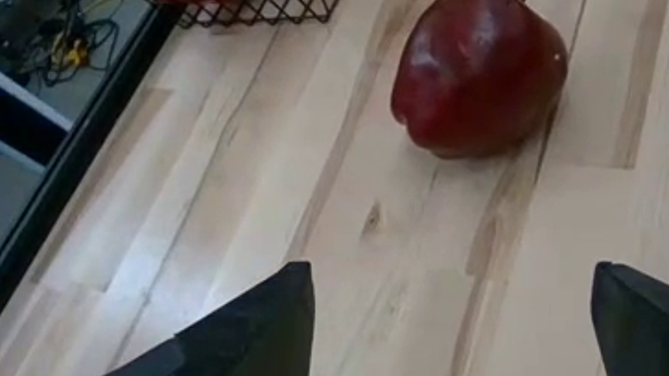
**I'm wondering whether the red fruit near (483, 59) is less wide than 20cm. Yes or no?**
Yes.

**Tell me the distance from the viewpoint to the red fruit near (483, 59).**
0.260m.

